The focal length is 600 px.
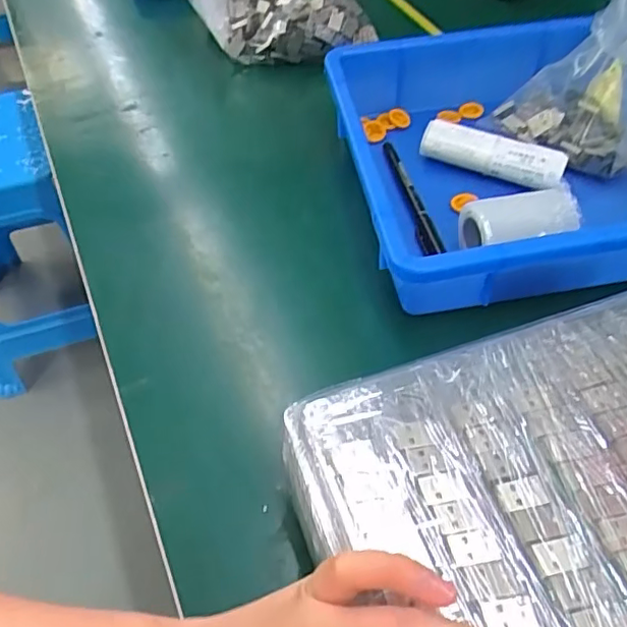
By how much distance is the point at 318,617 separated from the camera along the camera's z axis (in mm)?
209

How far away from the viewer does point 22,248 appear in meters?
1.527

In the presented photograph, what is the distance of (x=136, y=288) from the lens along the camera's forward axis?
426 mm

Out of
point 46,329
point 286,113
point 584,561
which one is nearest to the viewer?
point 584,561

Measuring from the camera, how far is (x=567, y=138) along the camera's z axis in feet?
1.467

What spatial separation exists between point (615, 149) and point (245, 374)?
31.4cm

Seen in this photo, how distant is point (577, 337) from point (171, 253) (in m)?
0.287

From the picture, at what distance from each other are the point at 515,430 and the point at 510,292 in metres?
0.145

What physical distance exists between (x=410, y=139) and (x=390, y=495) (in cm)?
32.9

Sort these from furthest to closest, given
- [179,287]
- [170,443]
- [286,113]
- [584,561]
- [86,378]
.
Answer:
1. [86,378]
2. [286,113]
3. [179,287]
4. [170,443]
5. [584,561]

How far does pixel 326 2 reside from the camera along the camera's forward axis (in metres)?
0.552

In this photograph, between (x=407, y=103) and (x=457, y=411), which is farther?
(x=407, y=103)

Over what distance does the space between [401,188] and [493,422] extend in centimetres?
23.9

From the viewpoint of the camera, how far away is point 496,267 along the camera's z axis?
342 millimetres

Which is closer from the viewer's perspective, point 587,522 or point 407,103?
point 587,522

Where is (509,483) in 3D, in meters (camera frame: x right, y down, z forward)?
(0.078, 0.068, 0.237)

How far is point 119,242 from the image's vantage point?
1.483 ft

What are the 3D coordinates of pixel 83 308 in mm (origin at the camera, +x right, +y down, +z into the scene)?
(-437, -9, 1139)

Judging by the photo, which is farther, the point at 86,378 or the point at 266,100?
the point at 86,378

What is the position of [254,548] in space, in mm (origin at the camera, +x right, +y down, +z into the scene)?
(-30, 120, 306)

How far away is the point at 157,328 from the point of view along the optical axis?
1.312 ft

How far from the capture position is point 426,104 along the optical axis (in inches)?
20.27

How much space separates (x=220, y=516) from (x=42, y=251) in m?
1.406
